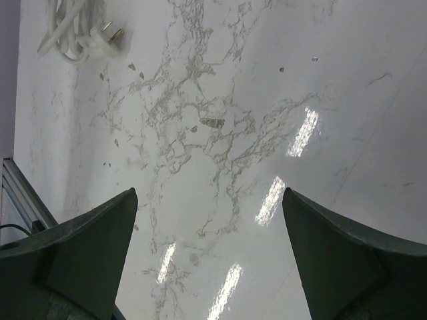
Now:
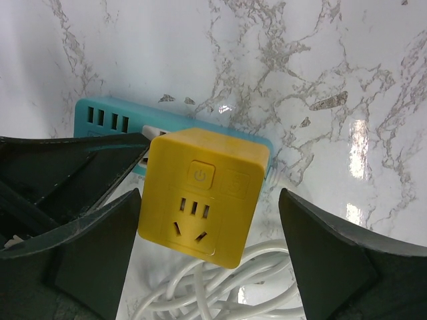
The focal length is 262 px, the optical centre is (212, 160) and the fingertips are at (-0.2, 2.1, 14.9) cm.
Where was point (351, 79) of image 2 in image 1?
[230, 112]
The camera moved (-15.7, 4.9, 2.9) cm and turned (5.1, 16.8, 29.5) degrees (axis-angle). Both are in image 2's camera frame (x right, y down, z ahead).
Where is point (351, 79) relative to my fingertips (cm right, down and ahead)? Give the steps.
In image 1: (230, 112)
Lens distortion: small
With the camera's turn undone = (230, 112) rotated by (-5.1, -16.8, -29.5) degrees = (135, 151)
Shift in x = 135 - 351 = -216 px
Pixels from centre = 135 - 212 = -77 px
Depth = (focal length * move right - pixels from centre * move ahead) / shift = (262 * (-15.7) - (-77) * 2.9) / (-216) = (-4113.4 - (-223.3)) / (-216) = -3890.1 / (-216) = 18.0 cm
Right of the camera: about 9.7 cm
Down from the camera: about -5.6 cm
From the fingertips = (right, down, depth) - fingertips = (9.7, -5.6, 18.0) - (-0.2, 2.1, 14.9) = (9.9, -7.7, 3.1) cm
Between the fingers? no
